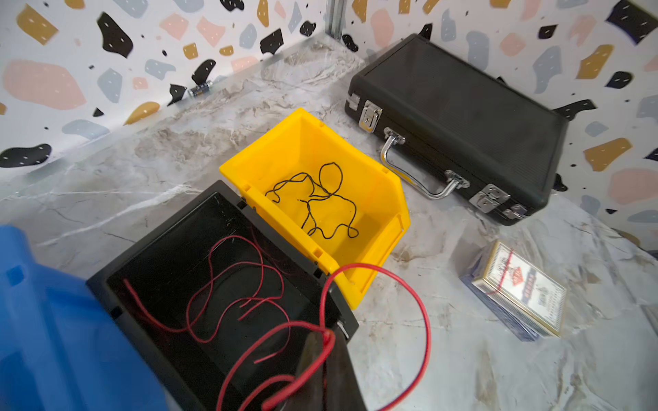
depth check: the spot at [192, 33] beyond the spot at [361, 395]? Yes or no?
yes
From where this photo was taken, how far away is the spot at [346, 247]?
0.282 metres
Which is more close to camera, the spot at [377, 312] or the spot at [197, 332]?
the spot at [197, 332]
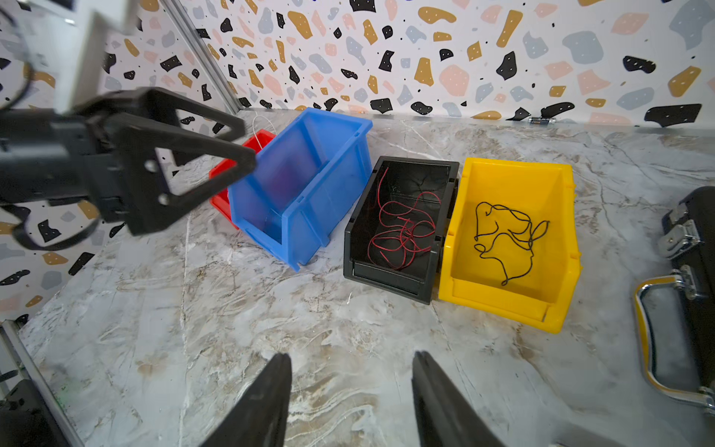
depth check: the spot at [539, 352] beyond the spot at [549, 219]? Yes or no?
no
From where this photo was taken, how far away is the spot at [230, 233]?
0.503 metres
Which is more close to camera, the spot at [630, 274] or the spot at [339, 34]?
the spot at [630, 274]
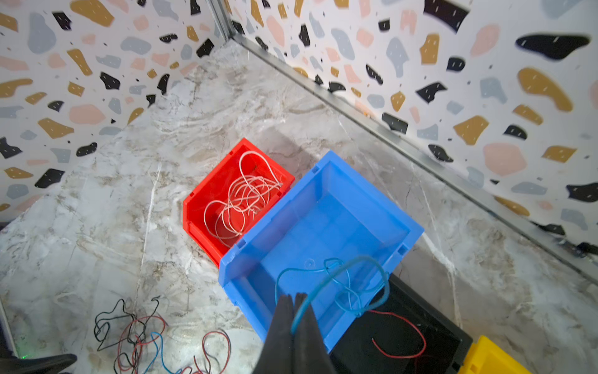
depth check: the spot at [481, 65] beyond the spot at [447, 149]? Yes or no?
no
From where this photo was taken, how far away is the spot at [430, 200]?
0.371 metres
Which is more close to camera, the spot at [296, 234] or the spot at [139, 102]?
the spot at [296, 234]
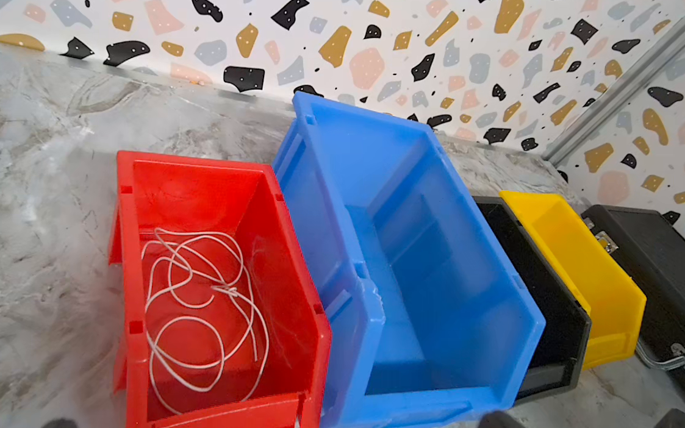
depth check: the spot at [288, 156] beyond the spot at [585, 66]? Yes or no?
no
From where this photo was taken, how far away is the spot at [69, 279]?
0.265 metres
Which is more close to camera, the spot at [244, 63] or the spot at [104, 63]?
the spot at [104, 63]
